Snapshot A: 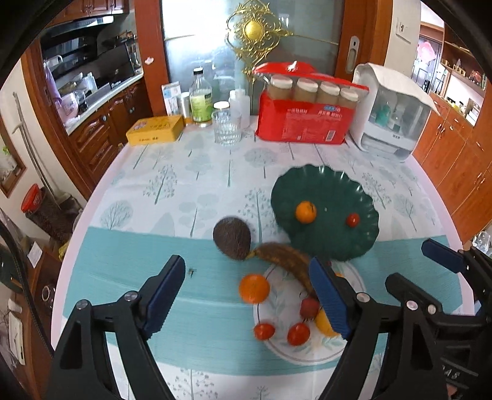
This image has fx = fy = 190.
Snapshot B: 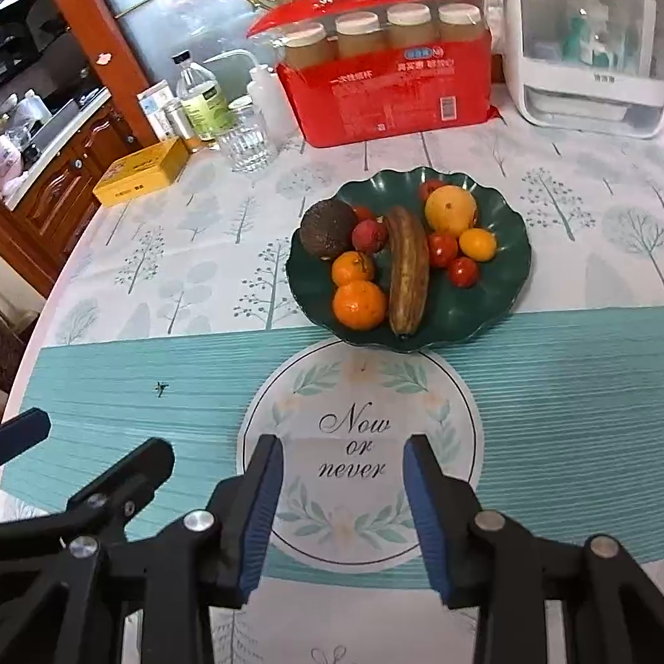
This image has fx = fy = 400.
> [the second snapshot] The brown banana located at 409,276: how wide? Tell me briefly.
The brown banana located at 409,276 has a width of 3.5 cm.
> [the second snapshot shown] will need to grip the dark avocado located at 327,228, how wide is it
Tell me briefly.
The dark avocado located at 327,228 is approximately 6.1 cm in width.
